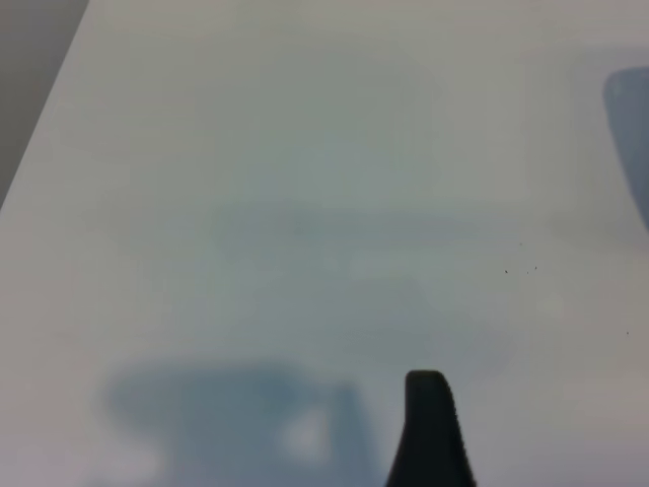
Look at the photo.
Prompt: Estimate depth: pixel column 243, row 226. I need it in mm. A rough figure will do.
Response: 299

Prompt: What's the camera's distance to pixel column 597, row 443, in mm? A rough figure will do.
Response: 241

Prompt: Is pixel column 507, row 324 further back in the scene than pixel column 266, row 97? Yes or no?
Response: no

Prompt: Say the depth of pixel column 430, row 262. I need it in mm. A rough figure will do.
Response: 287

